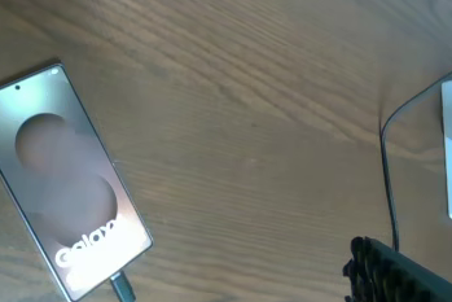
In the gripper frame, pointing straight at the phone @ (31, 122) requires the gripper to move down.
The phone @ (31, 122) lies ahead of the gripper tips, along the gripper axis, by 20.0 cm.
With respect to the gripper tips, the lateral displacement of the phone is 10.1 cm to the left.
